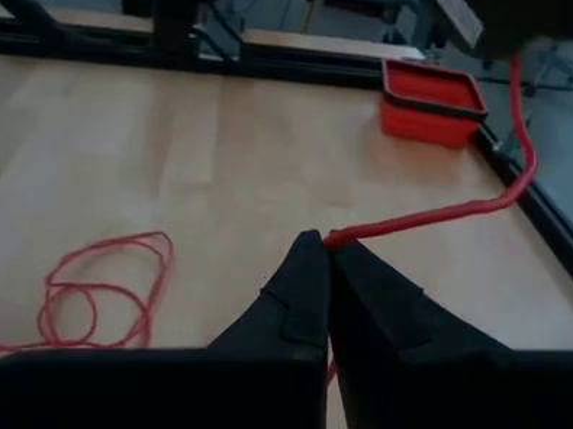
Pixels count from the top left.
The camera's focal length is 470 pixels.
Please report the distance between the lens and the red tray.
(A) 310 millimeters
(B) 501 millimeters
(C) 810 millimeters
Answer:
(B) 501 millimeters
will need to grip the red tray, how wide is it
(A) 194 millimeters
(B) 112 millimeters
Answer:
(B) 112 millimeters
